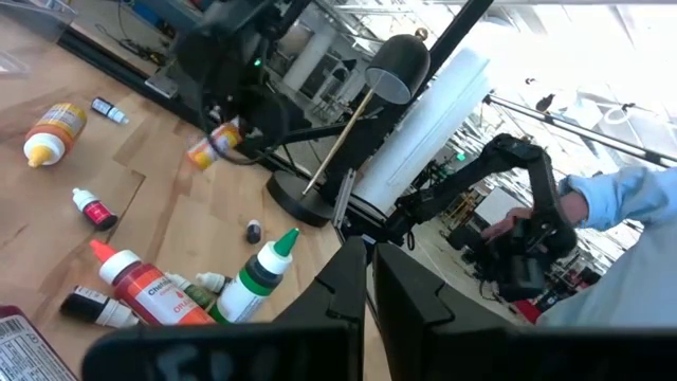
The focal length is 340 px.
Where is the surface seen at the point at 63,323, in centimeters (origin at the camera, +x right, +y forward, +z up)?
(-15.1, 18.4, -6.9)

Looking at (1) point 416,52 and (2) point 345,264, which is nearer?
(2) point 345,264

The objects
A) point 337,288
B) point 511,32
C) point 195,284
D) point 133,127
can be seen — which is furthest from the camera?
point 511,32

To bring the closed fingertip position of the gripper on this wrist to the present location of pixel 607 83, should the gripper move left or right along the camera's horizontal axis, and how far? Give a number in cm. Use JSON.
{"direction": "right", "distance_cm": 248.4}

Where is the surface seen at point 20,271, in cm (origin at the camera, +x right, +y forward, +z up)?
(-18.0, 19.0, -4.3)

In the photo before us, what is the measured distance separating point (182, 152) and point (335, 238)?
24.1 centimetres

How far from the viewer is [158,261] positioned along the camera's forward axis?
0.259 metres

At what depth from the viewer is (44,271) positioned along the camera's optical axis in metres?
0.199

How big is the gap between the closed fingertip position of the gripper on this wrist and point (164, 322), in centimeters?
15.6

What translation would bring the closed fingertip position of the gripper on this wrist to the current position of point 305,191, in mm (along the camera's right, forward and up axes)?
(-65, 415, 26)

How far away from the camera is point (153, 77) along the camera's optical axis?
531 millimetres

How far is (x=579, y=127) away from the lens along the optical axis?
3.378 metres

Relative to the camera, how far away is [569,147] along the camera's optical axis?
345.4 cm

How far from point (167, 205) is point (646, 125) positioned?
4.061m

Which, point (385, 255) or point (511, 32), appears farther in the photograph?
point (511, 32)

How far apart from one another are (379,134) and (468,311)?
55.8 cm

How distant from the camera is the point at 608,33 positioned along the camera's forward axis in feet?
9.545

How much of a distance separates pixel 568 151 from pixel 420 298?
413.3cm

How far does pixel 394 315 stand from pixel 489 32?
4069 mm

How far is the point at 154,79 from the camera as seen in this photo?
0.528m

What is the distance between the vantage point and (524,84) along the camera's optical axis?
11.555ft

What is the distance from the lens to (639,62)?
288.4 centimetres

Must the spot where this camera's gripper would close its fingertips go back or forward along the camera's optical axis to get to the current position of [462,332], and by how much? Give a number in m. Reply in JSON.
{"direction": "back", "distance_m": 0.059}

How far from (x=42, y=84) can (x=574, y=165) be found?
4111mm

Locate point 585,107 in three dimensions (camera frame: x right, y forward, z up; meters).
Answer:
(2.400, 3.332, 0.866)

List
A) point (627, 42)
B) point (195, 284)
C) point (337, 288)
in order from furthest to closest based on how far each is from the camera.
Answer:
point (627, 42) → point (195, 284) → point (337, 288)
